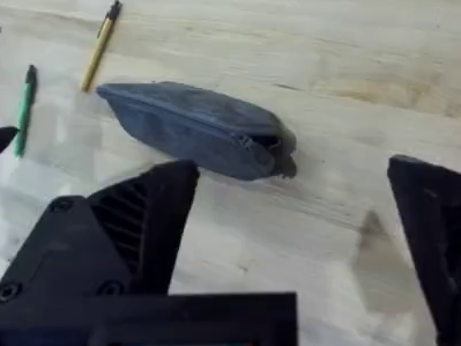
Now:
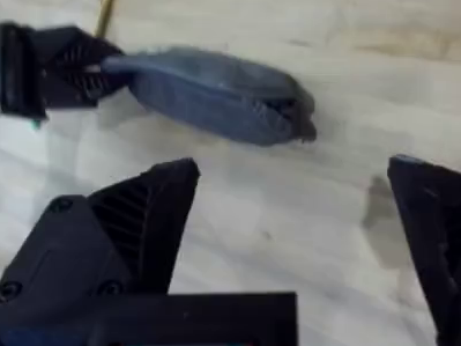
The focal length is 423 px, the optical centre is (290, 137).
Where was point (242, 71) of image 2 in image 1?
[230, 108]
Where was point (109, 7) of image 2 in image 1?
[105, 43]
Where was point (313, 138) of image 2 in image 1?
[293, 174]
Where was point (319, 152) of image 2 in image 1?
[298, 188]
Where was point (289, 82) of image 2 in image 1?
[273, 120]
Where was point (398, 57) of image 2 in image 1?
[373, 103]
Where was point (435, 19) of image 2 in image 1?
[407, 72]
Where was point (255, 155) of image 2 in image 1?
[237, 189]
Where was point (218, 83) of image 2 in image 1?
[207, 118]
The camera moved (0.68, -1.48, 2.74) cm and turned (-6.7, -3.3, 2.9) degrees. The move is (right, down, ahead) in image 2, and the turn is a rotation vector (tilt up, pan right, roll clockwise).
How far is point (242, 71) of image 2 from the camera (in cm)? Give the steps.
Same point in image 1: (230, 108)
Lens distortion: small
Without the rotation = (230, 108) rotated by (6.7, 3.3, -2.9) degrees = (251, 61)
Shift in y = 61 - 71 = -10 px
Pixels from centre = 61 - 137 = -76 px
Depth = (focal length * move down - pixels from centre * move ahead) / shift = (423 * (-1.48) - (-76) * 2.74) / (-10) = (-626.04 - (-208.24)) / (-10) = -417.8 / (-10) = 41.8 cm
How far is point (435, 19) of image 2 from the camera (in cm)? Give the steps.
Same point in image 1: (407, 72)
Lens distortion: small
Without the rotation = (407, 72) rotated by (6.7, 3.3, -2.9) degrees = (432, 12)
Shift in y = 12 - 19 = -7 px, too small to triangulate
Depth by eye ~ 40.2 cm
